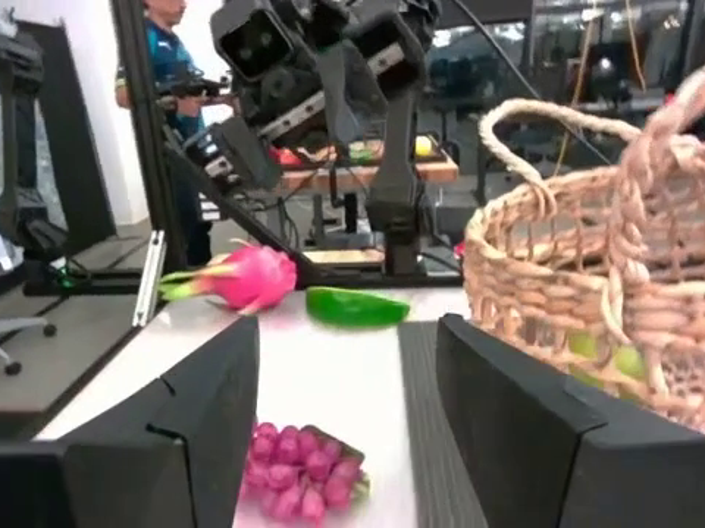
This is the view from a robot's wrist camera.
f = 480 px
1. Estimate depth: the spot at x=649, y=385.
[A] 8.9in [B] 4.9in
[A]
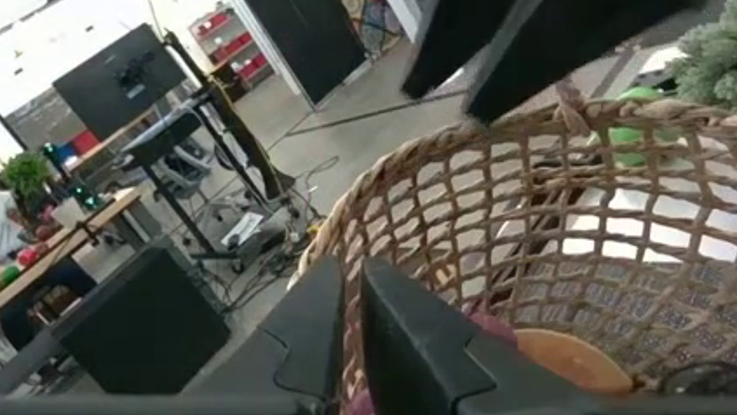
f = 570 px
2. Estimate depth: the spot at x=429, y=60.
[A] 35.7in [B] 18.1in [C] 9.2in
[C]
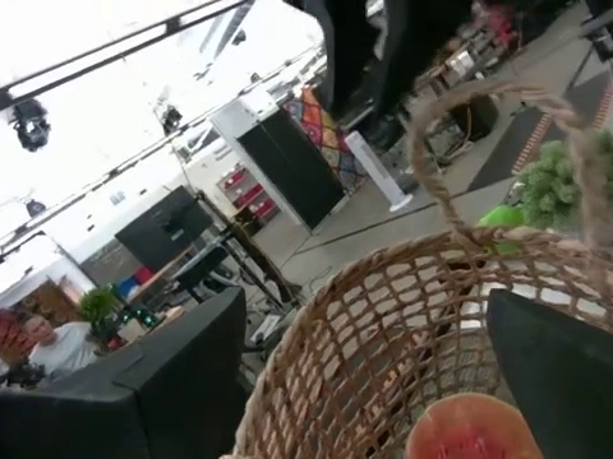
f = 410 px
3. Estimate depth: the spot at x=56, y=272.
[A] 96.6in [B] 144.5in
[B]
